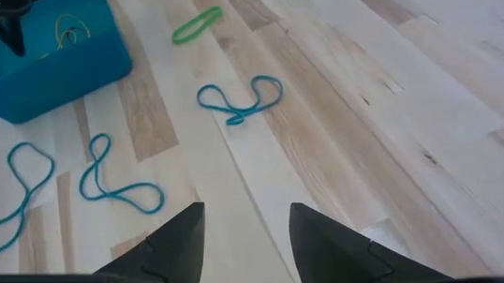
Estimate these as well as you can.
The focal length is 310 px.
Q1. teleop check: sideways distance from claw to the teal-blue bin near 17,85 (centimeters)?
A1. In the left-right direction, the teal-blue bin near 17,85 is displaced from the claw by 23.2cm left.

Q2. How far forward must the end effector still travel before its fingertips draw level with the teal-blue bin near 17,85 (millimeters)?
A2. Depth-wise, along the approach, the teal-blue bin near 17,85 lies in front of the fingers by 241mm.

